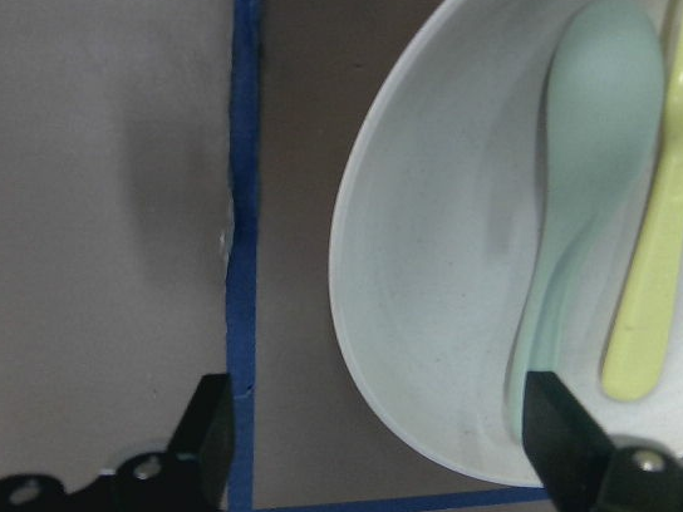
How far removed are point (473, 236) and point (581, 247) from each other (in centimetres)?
3.8

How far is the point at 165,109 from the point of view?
166 millimetres

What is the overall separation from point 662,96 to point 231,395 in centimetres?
15.0

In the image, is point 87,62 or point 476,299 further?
point 476,299

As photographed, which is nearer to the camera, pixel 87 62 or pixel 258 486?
pixel 87 62

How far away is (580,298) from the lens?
0.215 m

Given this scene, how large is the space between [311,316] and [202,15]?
0.335 ft

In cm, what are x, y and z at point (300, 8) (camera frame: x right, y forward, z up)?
(-1.1, 15.9, 6.8)

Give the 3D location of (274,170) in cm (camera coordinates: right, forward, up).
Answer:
(-2.0, 17.8, 2.6)

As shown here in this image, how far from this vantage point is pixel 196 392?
0.135 m

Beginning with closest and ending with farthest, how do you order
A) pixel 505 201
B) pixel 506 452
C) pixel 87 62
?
pixel 87 62
pixel 505 201
pixel 506 452

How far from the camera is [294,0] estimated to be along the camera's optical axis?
15.8cm

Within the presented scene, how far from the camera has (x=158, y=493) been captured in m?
0.095

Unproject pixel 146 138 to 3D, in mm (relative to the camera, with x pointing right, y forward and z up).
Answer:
(-56, 168, 34)

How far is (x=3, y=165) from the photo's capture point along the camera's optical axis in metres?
0.165

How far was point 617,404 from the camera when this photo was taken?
0.234 meters

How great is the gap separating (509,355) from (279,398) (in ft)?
0.286

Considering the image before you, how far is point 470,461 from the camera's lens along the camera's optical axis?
0.703 ft

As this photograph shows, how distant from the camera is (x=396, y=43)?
167mm

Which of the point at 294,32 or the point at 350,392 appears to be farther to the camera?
the point at 350,392

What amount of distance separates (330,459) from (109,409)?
0.088m

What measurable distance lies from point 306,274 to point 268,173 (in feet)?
0.123

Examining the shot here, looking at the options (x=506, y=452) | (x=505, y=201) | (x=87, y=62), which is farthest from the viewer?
(x=506, y=452)
